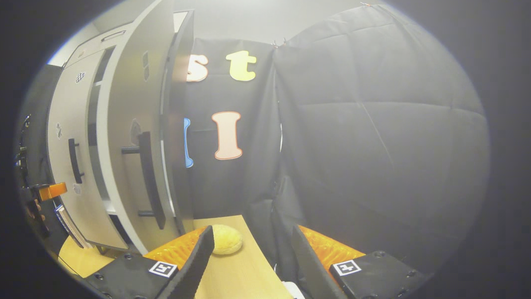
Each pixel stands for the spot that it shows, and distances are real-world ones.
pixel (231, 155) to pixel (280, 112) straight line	38.8 cm.
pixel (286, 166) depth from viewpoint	91.2 cm.
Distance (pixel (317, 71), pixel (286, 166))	60.5 cm.
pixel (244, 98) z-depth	86.0 cm.
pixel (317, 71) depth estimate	57.3 cm.
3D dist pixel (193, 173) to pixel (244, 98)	54.8 cm.
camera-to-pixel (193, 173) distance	78.0 cm.
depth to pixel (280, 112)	89.3 cm.
